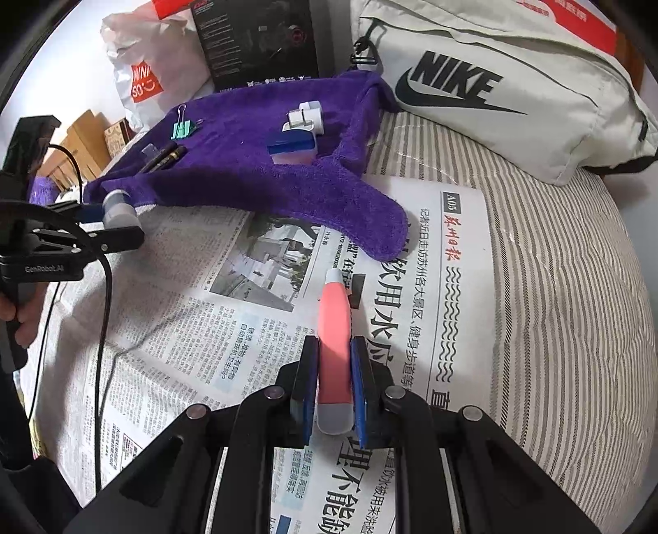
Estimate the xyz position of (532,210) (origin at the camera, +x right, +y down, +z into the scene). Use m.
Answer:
(0.175, -0.060, 0.167)

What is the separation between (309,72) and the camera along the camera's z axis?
30.3 centimetres

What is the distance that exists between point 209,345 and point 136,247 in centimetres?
10.9

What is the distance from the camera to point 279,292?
149 mm

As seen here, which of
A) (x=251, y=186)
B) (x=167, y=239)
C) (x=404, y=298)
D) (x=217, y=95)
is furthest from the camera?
(x=217, y=95)

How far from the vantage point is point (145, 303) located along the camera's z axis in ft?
0.50

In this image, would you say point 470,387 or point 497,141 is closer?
point 470,387

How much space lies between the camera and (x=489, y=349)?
0.12 m

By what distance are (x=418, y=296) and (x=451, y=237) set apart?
4.8 cm

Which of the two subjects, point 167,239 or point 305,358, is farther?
point 167,239

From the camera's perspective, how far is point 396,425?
66 mm

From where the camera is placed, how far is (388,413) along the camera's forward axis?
0.07 metres

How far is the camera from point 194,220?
19.0cm

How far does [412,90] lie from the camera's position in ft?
0.69

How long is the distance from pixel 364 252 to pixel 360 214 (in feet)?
0.08

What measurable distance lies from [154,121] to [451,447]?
0.62m

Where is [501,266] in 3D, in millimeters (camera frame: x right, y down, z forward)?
(112, -9, 143)

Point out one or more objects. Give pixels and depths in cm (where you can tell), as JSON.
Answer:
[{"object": "black cable", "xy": [104, 312]}, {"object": "pink tube", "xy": [334, 317], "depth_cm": 12.5}]
